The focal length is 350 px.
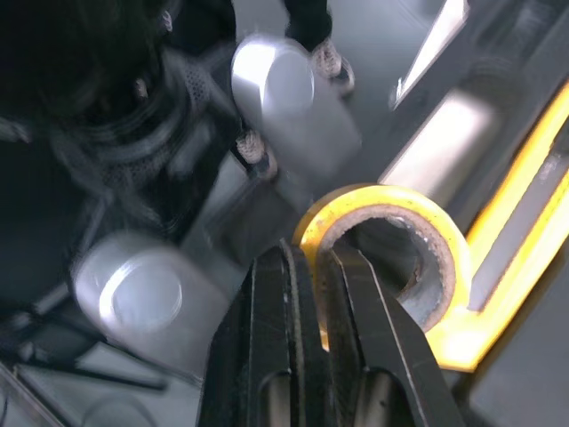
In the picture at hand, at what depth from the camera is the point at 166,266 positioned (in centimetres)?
30.5

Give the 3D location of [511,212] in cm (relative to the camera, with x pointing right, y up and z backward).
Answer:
(9.9, 0.1, -15.2)

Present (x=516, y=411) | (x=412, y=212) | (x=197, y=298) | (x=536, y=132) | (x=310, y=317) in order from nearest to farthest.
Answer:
(x=310, y=317) < (x=412, y=212) < (x=516, y=411) < (x=536, y=132) < (x=197, y=298)

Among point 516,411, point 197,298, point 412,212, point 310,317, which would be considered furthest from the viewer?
point 197,298

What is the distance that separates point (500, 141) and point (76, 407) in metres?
1.02

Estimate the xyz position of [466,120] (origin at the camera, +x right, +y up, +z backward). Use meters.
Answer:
(0.093, 0.048, -0.178)

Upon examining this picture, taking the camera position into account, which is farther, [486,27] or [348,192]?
[486,27]

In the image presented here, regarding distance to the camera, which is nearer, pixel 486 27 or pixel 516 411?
pixel 516 411

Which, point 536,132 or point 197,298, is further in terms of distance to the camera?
point 197,298

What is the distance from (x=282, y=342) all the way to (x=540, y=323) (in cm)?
12.2

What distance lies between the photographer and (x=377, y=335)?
0.208ft

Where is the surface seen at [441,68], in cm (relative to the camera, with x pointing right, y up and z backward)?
(8.3, 7.7, -18.5)

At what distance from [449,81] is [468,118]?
0.073ft

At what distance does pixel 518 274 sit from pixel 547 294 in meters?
0.01

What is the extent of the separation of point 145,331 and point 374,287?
27.5 centimetres

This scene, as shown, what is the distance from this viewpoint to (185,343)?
32.0cm

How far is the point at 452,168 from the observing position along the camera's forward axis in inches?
6.66

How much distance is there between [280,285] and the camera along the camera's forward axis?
0.243 ft

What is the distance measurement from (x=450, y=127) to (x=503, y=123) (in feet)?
0.08

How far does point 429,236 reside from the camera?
9.2cm

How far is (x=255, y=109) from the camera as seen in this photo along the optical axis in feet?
1.18

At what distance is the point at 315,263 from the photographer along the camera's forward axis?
9.7 centimetres

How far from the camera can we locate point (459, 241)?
94 mm
